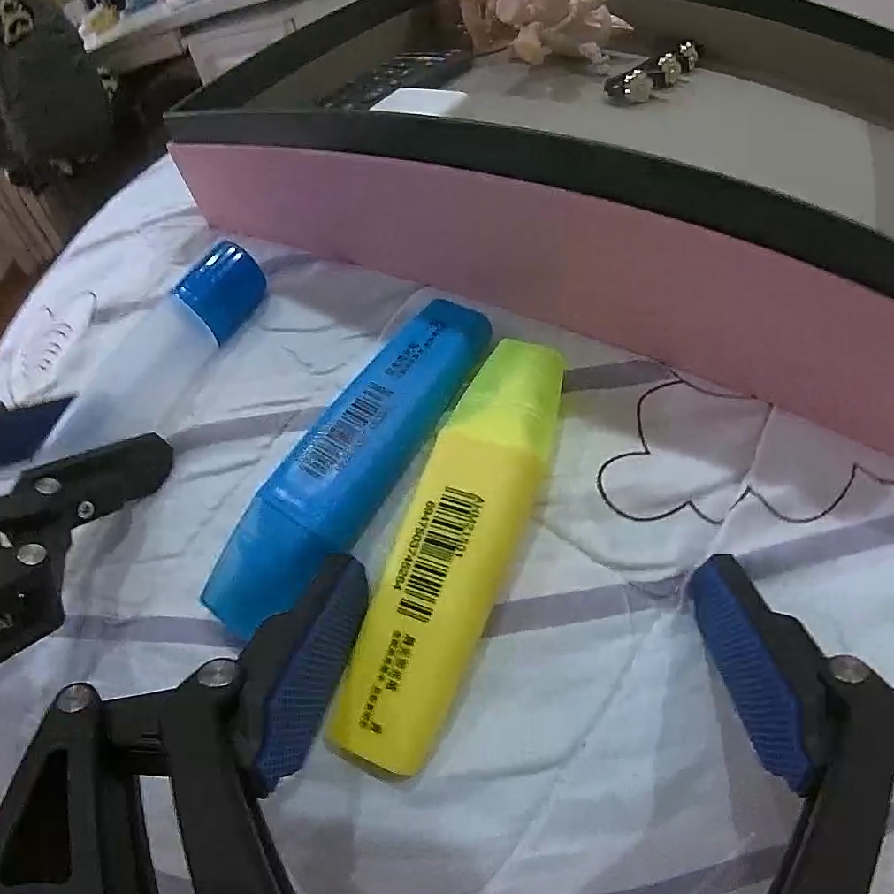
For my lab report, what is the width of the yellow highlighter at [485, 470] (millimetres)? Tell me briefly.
To grasp the yellow highlighter at [485, 470], the gripper must open about 24 mm.
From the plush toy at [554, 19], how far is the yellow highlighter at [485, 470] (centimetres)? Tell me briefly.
distance from the plush toy at [554, 19] to the yellow highlighter at [485, 470] is roughly 22.7 cm
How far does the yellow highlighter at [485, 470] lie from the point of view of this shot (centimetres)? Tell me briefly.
From the viewpoint of this photo, the yellow highlighter at [485, 470] is 11.6 cm away.
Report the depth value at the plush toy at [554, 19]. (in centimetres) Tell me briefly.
In this image, the depth of the plush toy at [554, 19] is roughly 21.0 cm.
